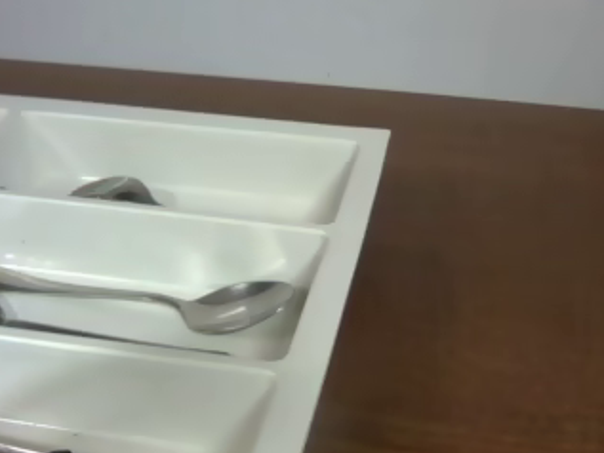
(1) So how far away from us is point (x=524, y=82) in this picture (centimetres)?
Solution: 57.6 centimeters
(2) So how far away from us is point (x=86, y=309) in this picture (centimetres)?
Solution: 36.4 centimeters
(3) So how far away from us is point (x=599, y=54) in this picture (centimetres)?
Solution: 54.5 centimeters
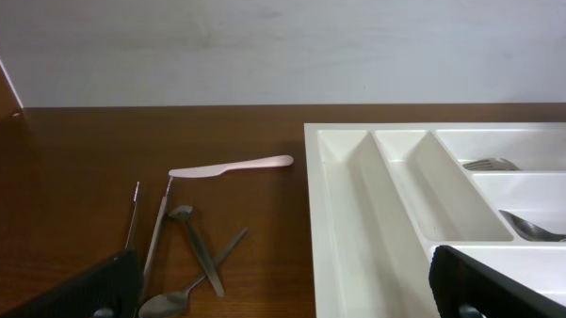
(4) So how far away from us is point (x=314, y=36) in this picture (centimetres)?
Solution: 56.2 centimeters
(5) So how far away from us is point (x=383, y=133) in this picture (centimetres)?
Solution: 42.4 centimeters
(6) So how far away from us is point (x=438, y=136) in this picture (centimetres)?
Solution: 40.3 centimeters
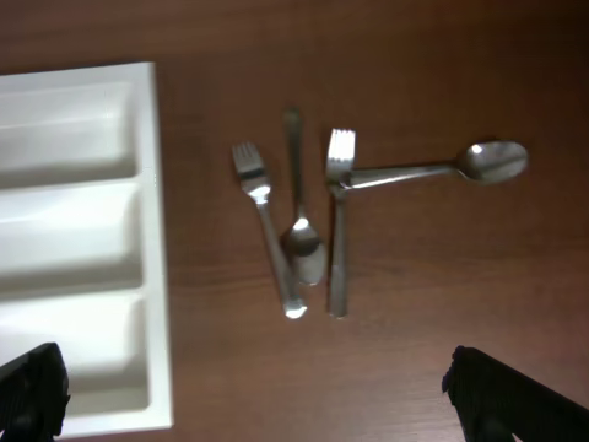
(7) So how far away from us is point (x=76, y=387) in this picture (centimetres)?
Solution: 35.7 centimeters
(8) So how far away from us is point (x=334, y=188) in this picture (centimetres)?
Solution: 42.5 centimeters
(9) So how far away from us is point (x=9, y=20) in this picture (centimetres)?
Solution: 42.9 centimeters
